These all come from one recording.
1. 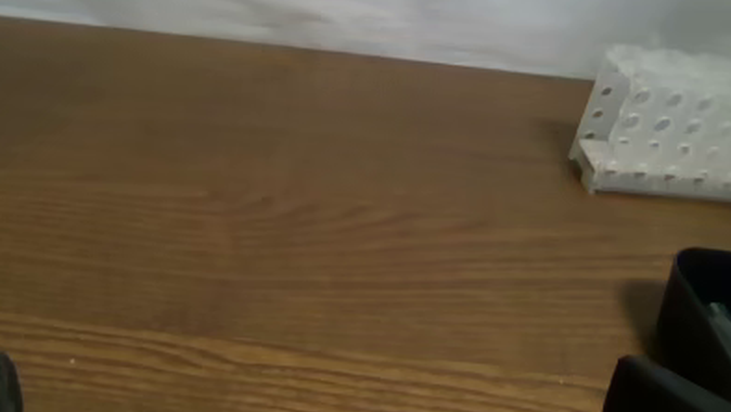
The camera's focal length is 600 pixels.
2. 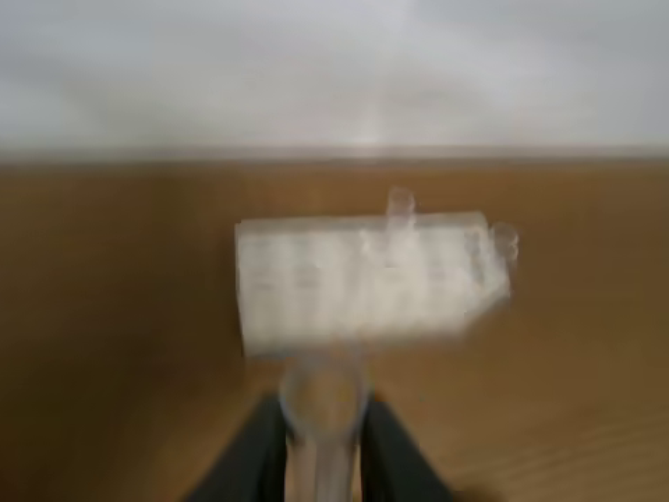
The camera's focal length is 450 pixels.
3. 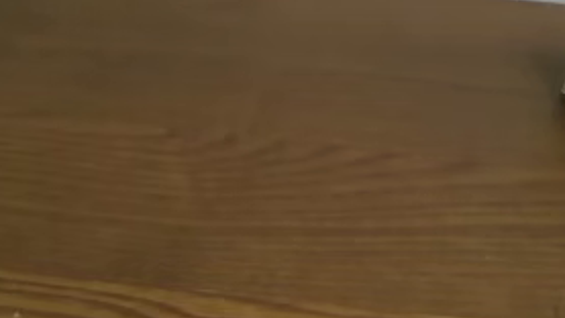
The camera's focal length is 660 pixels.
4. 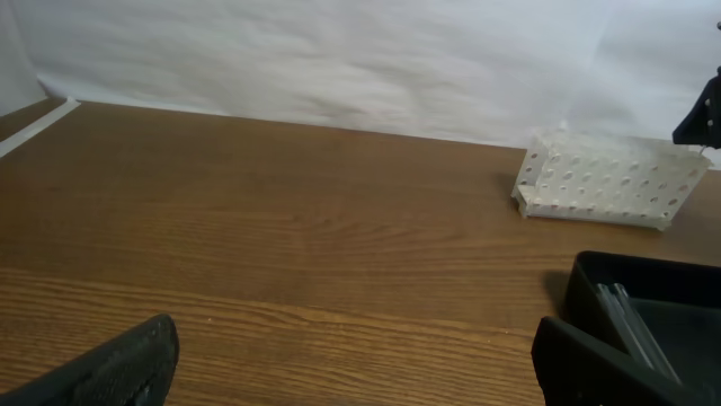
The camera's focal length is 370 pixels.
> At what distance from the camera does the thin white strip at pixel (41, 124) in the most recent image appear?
About 53 cm.
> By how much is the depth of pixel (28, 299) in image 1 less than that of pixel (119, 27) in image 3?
19 cm.
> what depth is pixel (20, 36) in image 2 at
About 29 cm.
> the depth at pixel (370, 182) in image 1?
About 43 cm.
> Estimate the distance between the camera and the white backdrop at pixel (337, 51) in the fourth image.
About 55 cm.
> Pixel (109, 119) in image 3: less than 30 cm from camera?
No.
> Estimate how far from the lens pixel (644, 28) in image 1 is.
About 60 cm.
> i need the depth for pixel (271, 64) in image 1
About 57 cm.
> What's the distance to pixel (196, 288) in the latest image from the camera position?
About 31 cm.
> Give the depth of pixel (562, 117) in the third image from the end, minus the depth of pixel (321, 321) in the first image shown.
11 cm.
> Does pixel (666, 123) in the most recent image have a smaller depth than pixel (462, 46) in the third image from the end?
No.
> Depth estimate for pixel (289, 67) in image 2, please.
About 34 cm.
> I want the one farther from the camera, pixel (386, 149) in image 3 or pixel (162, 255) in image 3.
Pixel (386, 149) in image 3.
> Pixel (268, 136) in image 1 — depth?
About 46 cm.
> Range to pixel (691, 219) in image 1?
About 45 cm.
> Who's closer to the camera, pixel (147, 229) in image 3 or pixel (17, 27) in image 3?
Pixel (147, 229) in image 3.
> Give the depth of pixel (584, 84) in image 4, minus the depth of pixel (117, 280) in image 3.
24 cm.
